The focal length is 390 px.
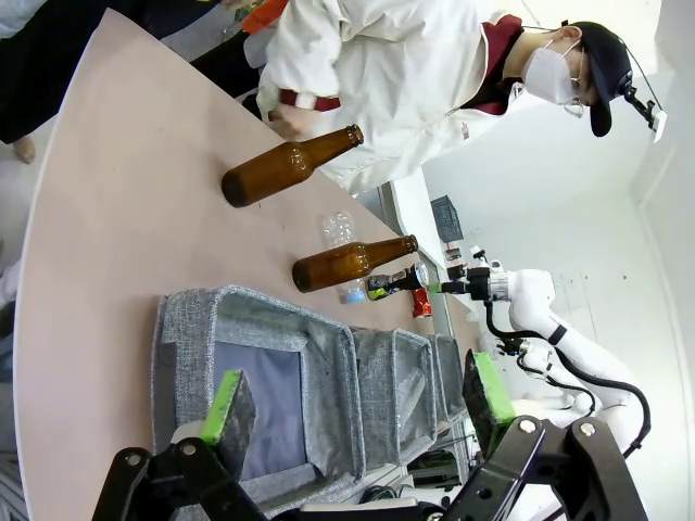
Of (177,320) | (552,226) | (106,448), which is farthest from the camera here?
(552,226)

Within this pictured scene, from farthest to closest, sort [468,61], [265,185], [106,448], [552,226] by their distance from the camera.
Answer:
[552,226] > [468,61] > [265,185] > [106,448]

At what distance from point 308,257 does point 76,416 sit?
1.350ft

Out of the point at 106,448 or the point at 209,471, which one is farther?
the point at 106,448

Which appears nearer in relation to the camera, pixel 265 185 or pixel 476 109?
pixel 265 185

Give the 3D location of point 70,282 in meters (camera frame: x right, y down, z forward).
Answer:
(-0.233, 0.013, 0.272)

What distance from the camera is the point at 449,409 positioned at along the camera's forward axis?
1.07 metres

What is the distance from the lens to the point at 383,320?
88.6 cm

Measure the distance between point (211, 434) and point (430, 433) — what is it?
76.9 centimetres

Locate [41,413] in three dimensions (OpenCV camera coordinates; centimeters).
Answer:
(-23.0, 11.0, 21.6)

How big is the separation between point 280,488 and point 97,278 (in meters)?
0.32

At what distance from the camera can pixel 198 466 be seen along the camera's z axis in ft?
0.28

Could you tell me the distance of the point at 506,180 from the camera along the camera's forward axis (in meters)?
3.12

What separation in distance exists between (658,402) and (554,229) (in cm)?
192.2

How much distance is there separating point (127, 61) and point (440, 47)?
545 millimetres

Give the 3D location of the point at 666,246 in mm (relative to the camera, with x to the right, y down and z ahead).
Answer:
(2803, -175, 2654)

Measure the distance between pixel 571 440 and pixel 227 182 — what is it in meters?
0.48

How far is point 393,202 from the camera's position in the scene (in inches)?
53.29

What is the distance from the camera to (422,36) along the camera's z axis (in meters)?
0.63

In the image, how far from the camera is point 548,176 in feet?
9.92

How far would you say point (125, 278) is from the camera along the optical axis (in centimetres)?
32.8

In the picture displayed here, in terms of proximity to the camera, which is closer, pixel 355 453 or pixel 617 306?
pixel 355 453

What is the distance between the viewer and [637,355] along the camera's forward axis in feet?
8.87
